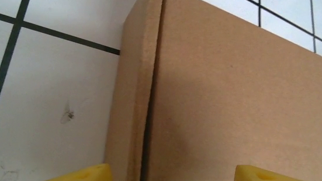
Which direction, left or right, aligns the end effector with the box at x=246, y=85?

Going by the photo, right.

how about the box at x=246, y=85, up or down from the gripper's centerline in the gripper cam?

Direction: up.

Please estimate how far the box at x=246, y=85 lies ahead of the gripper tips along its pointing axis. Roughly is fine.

5 centimeters from the fingertips.

